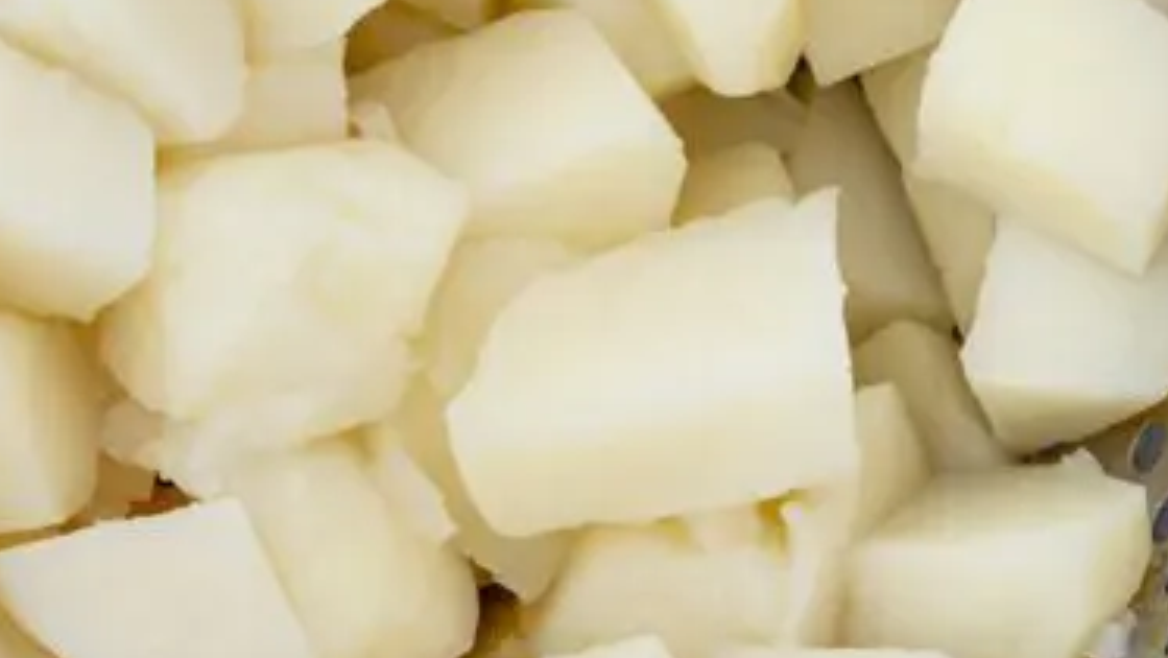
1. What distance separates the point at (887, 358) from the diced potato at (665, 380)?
approximately 1.8 inches
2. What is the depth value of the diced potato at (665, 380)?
approximately 18.7 inches
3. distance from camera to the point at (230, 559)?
approximately 18.6 inches
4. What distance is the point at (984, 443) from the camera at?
approximately 20.0 inches
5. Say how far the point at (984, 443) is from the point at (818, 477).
approximately 1.4 inches
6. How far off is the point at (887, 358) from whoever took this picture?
approximately 20.2 inches
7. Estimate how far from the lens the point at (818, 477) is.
approximately 18.8 inches
